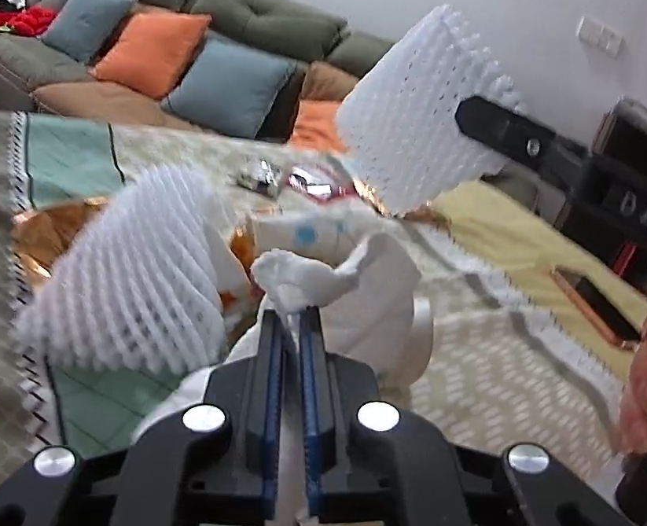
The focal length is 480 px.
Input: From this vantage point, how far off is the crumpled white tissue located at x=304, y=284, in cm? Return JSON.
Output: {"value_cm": 12.6}
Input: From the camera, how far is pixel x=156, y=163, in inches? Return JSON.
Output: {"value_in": 16.0}
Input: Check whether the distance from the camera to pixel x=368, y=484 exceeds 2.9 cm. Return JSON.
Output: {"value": true}
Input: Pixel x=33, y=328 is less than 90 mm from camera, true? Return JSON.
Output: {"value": false}
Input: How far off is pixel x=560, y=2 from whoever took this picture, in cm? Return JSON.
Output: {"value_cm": 144.6}
